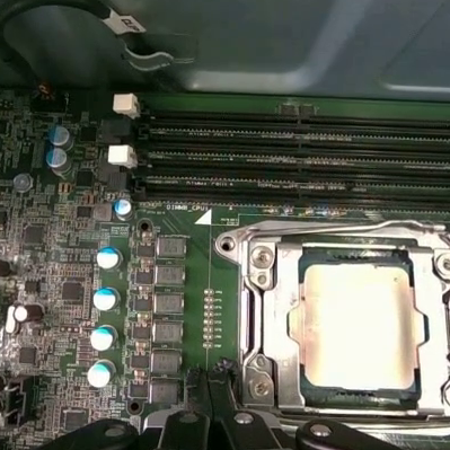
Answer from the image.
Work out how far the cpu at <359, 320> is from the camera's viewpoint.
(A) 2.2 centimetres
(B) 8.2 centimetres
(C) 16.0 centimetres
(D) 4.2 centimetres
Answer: (C)
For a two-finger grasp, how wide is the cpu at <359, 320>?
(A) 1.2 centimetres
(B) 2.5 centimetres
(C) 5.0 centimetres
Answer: (C)
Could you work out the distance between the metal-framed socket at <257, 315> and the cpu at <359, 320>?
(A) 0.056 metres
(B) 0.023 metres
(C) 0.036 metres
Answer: (C)
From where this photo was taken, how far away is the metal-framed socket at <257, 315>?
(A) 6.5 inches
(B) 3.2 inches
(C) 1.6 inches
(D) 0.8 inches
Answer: (A)
